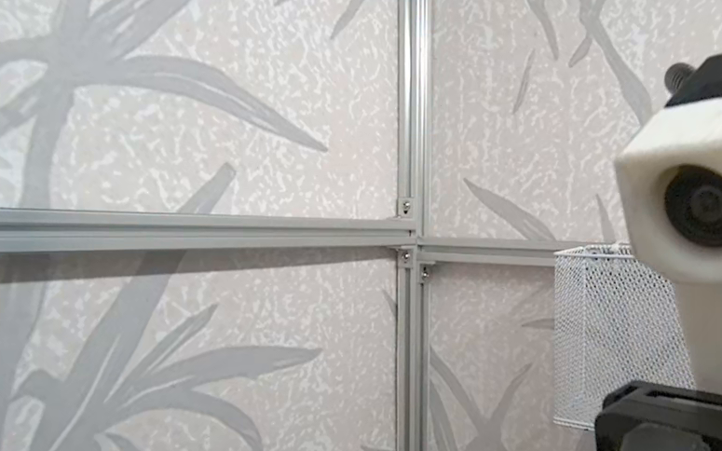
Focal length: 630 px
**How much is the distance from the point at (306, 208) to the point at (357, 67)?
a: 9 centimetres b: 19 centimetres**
b

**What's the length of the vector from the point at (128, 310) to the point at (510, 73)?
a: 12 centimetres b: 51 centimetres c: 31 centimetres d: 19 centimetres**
b

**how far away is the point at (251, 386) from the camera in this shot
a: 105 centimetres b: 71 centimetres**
b

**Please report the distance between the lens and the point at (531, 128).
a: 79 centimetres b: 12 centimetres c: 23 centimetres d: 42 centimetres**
a

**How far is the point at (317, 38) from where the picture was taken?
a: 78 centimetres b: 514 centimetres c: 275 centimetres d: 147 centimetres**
a

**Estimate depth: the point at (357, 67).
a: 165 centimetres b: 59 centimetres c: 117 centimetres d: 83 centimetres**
d

